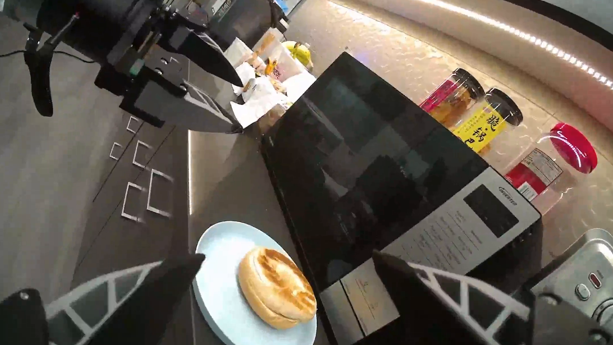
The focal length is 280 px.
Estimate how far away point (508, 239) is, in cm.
26.7
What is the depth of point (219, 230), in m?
0.346
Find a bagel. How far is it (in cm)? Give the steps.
Pixel: (276, 288)
Opposite edges: (249, 249), (299, 323)
Span in the image = √((299 - 249)² + (323 - 249)²) = 89 px
True span ≈ 10.1 cm
Distance = focal length · true span / span in the image = 280 · 10.1 / 89 = 31.8 cm
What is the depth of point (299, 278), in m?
0.352
